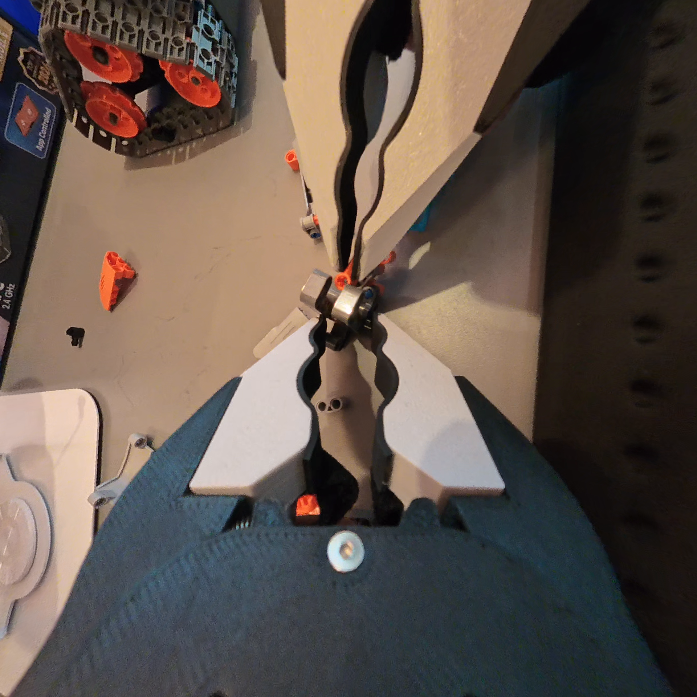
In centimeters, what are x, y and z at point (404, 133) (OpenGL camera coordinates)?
(1.6, 6.2, -8.5)

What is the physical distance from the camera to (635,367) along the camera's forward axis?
0.10 metres

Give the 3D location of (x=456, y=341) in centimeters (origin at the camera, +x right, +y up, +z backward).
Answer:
(5.2, 0.4, -14.0)

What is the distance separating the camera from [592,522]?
0.329 ft

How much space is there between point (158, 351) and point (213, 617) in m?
0.21

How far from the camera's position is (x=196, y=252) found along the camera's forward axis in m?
0.21

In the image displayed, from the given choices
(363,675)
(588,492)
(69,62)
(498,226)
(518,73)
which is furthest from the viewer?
(69,62)

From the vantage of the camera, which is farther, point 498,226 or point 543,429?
point 498,226

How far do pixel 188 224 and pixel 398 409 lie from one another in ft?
0.70

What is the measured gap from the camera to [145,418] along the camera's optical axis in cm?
20.6

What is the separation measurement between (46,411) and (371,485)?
27.8 cm

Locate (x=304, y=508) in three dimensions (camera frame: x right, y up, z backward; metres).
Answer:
(-0.022, -0.081, -0.148)

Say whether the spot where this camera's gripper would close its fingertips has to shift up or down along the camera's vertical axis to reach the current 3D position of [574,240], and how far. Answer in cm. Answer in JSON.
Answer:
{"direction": "up", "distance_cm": 2.7}

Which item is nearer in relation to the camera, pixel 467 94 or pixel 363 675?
pixel 363 675

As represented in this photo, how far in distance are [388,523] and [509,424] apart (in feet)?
0.31

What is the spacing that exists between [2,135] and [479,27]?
0.39 m

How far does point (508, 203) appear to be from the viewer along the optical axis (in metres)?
0.14

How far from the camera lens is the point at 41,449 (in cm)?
23.8

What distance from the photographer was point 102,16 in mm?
155

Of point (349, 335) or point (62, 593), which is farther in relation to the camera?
point (62, 593)

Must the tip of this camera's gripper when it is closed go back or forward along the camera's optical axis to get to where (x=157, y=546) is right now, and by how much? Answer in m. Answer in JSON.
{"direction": "back", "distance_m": 0.098}

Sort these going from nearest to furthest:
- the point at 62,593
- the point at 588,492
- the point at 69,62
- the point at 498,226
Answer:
the point at 588,492, the point at 498,226, the point at 69,62, the point at 62,593

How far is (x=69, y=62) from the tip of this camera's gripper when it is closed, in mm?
235

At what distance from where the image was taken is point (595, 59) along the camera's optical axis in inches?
4.58

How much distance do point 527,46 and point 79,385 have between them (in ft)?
1.06

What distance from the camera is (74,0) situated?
15.1cm

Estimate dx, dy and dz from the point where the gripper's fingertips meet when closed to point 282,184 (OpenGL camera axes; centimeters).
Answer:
(-4.2, 8.9, -3.5)
